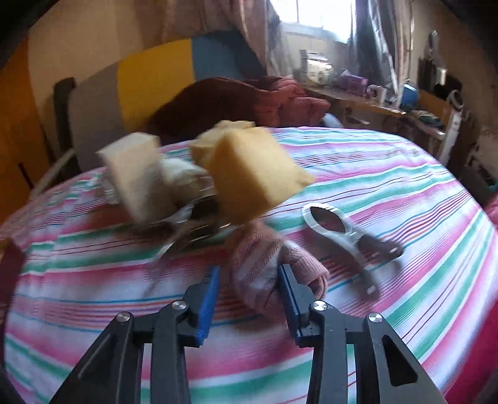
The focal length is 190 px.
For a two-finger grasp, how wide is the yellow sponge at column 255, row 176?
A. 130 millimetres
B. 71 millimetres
B.

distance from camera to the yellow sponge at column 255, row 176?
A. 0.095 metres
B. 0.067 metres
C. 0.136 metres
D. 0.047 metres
C.

